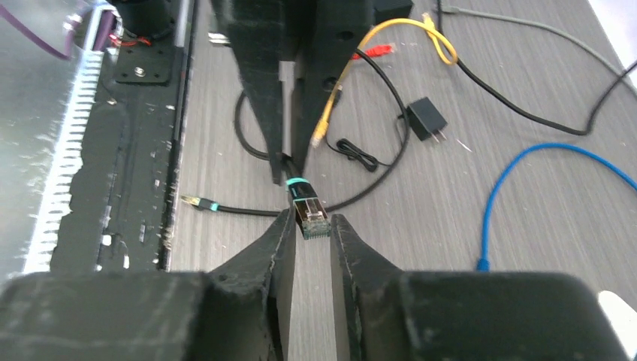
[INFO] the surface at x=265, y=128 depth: 0.176 m
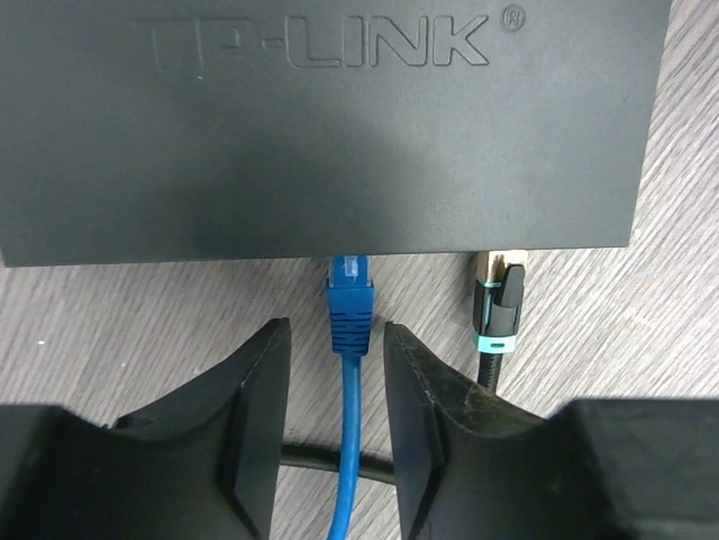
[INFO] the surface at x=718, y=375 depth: 0.173 m
